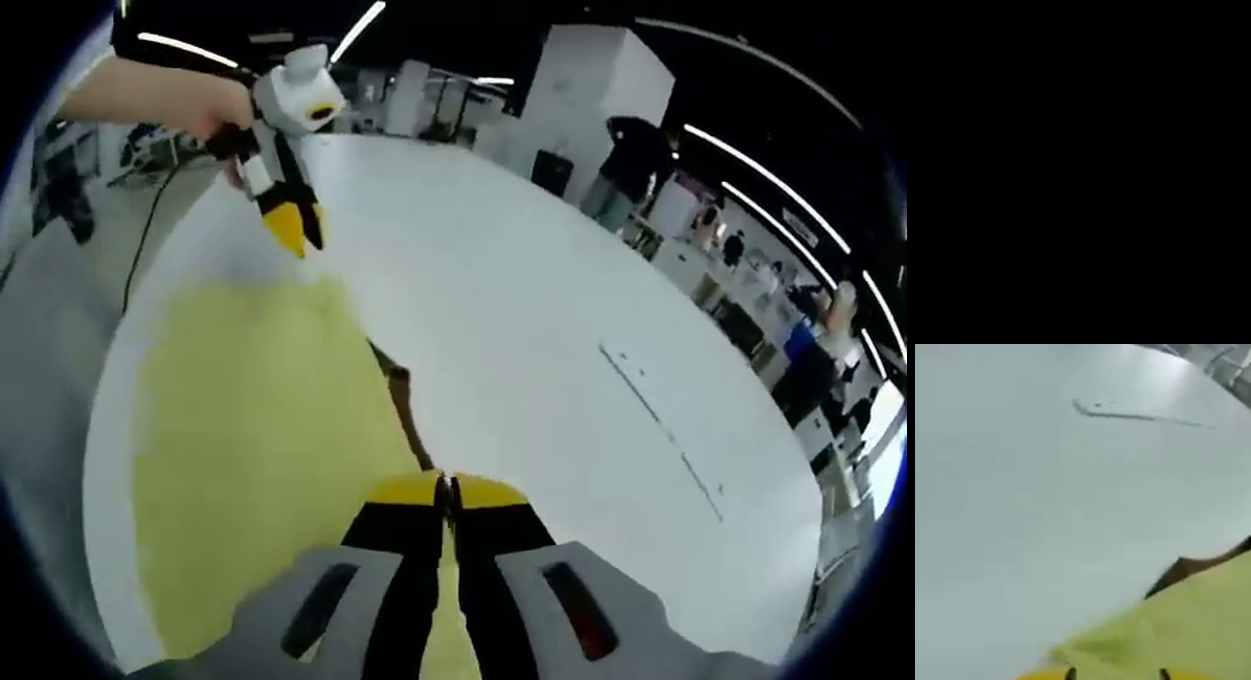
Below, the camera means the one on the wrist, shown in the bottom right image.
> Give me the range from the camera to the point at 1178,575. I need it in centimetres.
21.8 centimetres
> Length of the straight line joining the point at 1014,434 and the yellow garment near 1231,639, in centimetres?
31.7 centimetres
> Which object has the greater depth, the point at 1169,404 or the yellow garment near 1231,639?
the point at 1169,404
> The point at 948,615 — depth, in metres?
0.160 metres
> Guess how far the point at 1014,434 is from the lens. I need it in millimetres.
308 millimetres
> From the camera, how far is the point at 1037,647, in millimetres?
160 millimetres
